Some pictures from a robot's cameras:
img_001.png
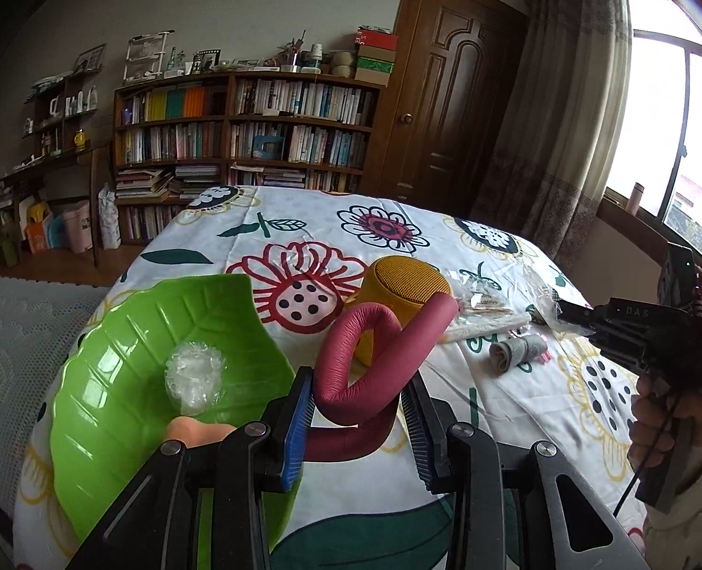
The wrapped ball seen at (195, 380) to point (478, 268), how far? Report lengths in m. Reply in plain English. Somewhere around 0.416 metres.
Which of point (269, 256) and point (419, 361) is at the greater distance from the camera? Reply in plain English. Point (269, 256), by depth.
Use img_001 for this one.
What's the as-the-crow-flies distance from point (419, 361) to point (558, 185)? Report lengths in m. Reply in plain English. roughly 1.568 metres
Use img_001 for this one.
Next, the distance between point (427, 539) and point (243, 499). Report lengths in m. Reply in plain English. 0.157 metres or so.
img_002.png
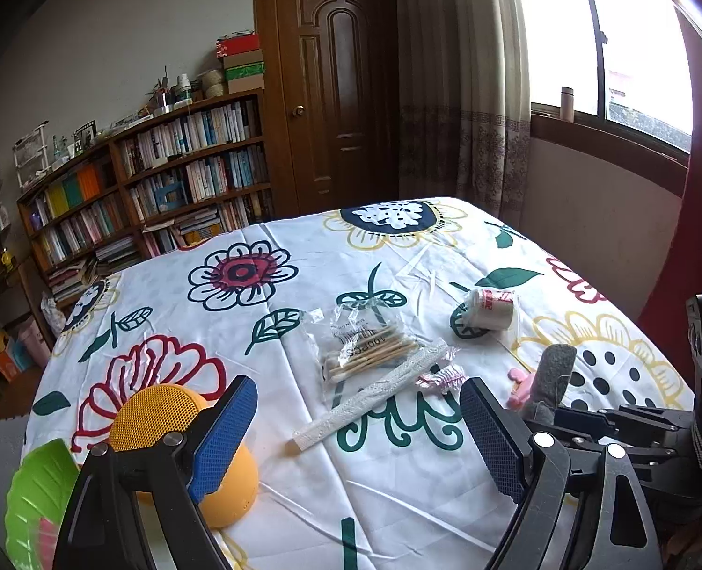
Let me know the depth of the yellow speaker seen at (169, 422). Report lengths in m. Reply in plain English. Depth: 0.106 metres.
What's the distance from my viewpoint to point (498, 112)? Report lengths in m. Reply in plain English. Depth: 0.953 metres.
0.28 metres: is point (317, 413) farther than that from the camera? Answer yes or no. No.
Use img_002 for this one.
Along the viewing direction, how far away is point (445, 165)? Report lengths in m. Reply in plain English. Around 1.383 metres.
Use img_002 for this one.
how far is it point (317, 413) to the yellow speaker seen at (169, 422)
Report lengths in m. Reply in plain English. Approximately 0.114 metres.
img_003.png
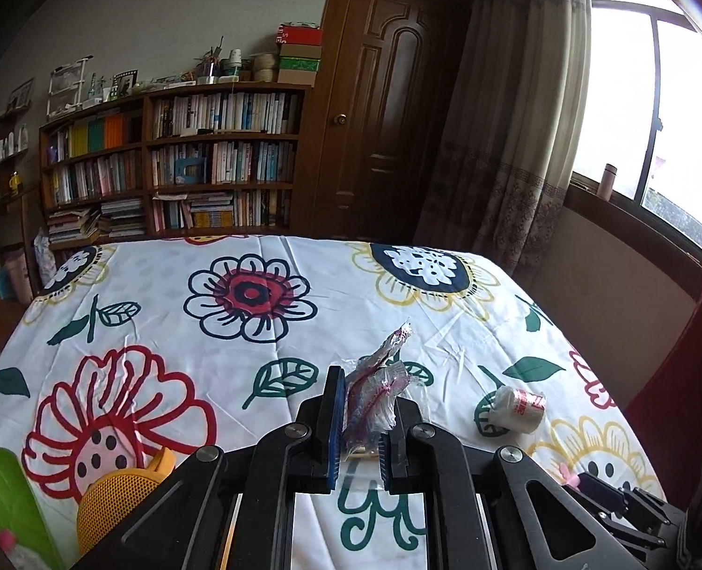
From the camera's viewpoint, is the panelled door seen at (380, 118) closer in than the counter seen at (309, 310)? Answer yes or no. No.
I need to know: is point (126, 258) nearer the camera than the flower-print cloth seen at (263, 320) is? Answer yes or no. No.
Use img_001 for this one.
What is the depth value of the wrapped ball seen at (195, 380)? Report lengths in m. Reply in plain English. The depth is 0.162 metres.
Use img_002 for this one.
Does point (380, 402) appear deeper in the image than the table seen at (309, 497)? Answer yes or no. Yes.
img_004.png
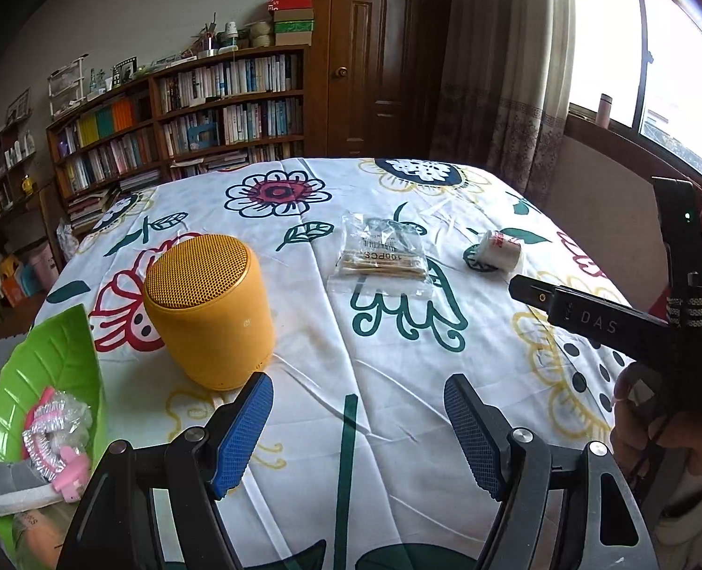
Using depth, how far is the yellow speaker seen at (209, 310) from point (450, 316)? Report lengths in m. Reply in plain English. 0.182 metres or so.
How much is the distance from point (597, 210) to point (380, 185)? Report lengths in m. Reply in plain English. Around 1.083 metres, point to point.
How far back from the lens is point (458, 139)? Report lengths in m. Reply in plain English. 1.420 metres or so.
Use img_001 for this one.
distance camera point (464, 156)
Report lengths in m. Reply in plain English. The depth is 1.711 metres.
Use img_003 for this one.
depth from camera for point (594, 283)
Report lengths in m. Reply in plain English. 0.859 metres or so.
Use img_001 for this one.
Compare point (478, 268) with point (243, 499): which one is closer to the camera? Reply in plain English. Pretty sure it's point (243, 499).
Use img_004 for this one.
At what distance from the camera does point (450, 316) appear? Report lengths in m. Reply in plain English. 0.227 metres.
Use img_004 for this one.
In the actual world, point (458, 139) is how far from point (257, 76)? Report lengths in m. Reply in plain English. Best guess: 1.146 metres.
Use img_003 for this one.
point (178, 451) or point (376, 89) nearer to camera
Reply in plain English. Point (178, 451) is nearer the lens.
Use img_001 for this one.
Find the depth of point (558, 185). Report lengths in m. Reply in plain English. The camera is 1.139 metres from point (558, 185).
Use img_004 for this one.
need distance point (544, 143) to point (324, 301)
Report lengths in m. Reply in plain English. ~1.333 metres
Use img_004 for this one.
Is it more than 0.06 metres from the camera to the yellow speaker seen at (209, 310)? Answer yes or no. Yes.
